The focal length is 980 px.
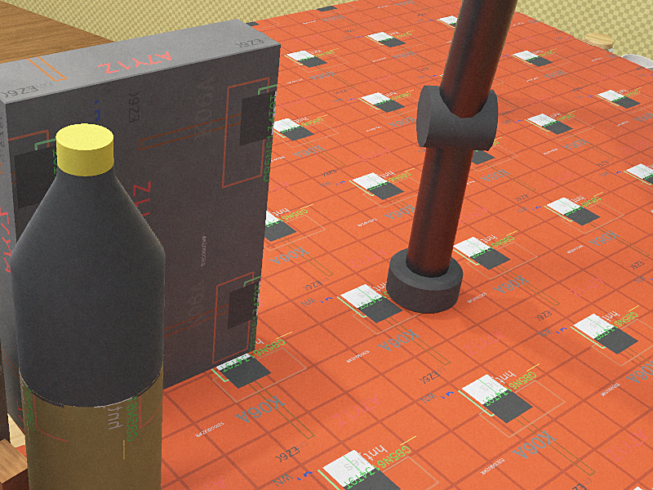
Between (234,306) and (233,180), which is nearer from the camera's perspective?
(233,180)

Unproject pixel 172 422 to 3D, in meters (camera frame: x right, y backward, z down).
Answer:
(-0.124, -0.793, 0.143)

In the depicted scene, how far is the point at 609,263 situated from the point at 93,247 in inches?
26.79

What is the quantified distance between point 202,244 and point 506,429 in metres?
0.299

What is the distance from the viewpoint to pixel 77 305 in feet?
1.765

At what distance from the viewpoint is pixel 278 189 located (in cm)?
111.5

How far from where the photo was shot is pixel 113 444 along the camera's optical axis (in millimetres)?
602

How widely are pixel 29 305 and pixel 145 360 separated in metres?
0.077

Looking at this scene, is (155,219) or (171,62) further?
(155,219)

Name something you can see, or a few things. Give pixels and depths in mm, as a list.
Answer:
- bottle [90, 327]: 547 mm

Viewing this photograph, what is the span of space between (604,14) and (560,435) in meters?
2.102

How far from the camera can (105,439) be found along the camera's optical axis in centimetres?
59.7

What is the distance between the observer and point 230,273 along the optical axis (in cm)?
80.5

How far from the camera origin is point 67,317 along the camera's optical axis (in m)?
0.542

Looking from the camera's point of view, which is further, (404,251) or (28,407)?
(404,251)

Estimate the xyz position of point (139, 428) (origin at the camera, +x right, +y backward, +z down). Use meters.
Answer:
(-0.116, -0.611, 0.114)

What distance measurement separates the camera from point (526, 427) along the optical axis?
0.832m

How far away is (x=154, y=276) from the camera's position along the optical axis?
562mm
